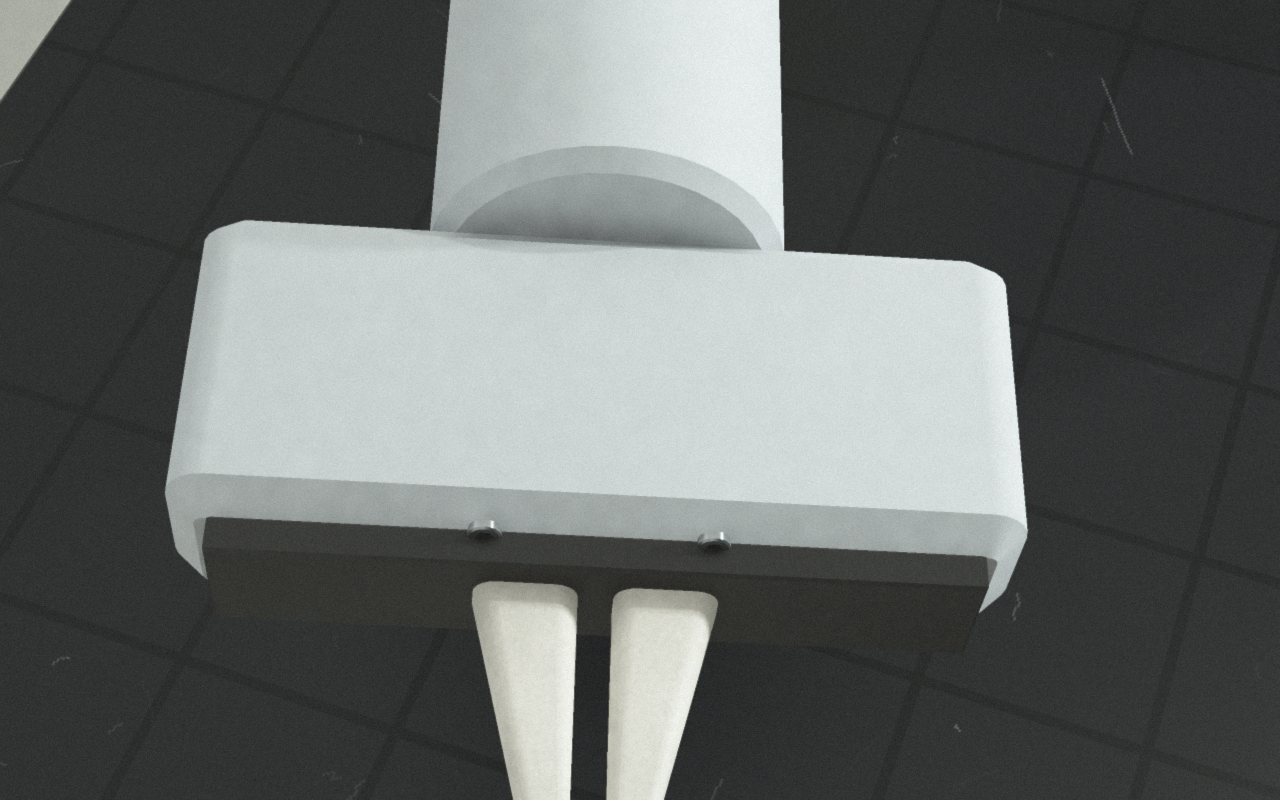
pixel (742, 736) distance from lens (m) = 0.549
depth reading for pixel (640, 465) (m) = 0.341
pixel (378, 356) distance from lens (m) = 0.348
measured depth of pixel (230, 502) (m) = 0.336
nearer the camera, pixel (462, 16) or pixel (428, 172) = pixel (462, 16)
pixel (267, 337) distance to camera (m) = 0.349
